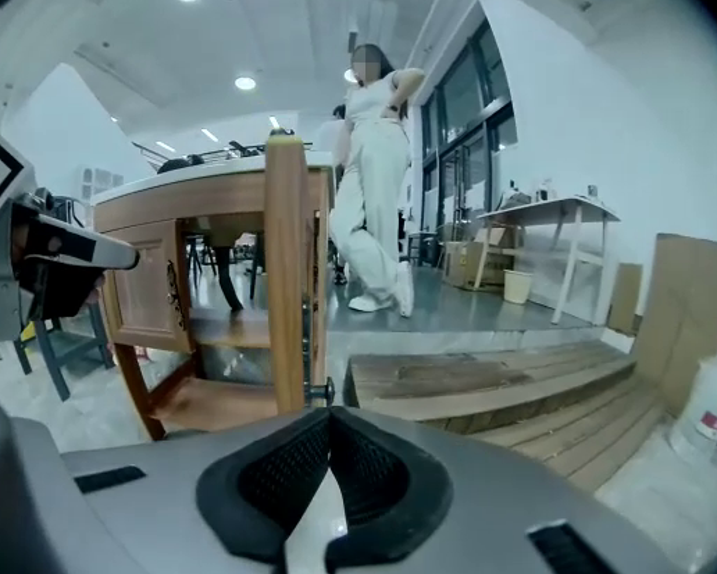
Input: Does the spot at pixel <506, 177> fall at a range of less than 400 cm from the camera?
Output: Yes
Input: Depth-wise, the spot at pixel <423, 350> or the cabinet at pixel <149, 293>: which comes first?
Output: The cabinet at pixel <149, 293>
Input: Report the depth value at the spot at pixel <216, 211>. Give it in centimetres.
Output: 31.9 cm
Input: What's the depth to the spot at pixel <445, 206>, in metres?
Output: 4.082 m
